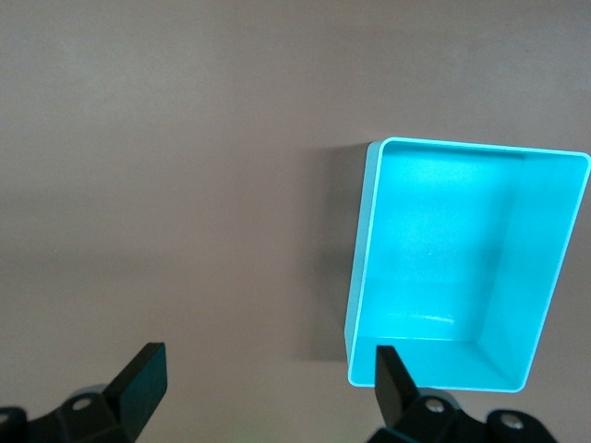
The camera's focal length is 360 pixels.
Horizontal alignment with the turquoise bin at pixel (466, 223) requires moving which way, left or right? Right
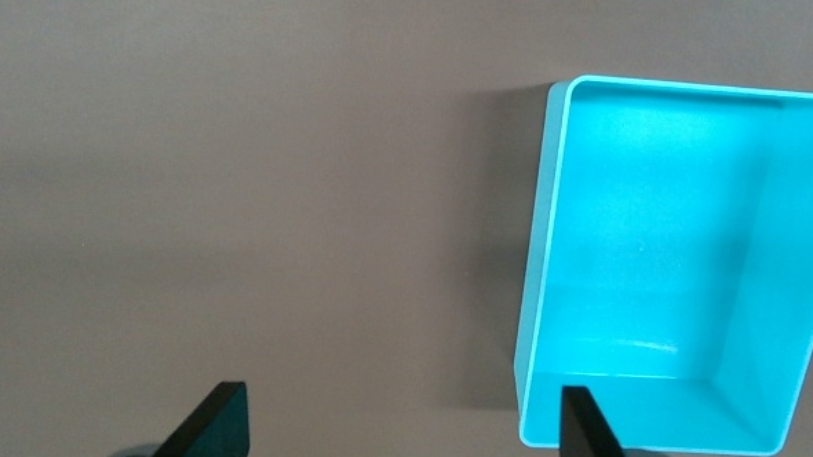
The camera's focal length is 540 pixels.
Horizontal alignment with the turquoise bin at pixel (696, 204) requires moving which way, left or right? Right
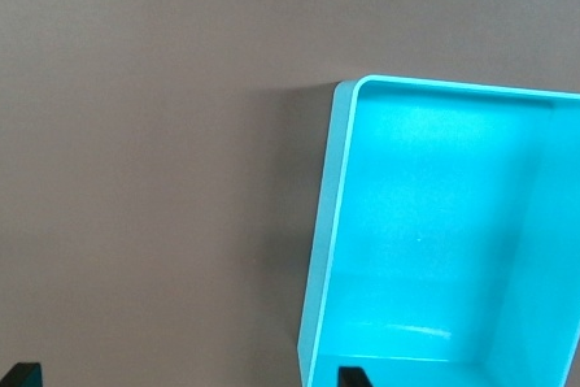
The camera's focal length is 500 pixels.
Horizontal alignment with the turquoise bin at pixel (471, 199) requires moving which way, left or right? Right
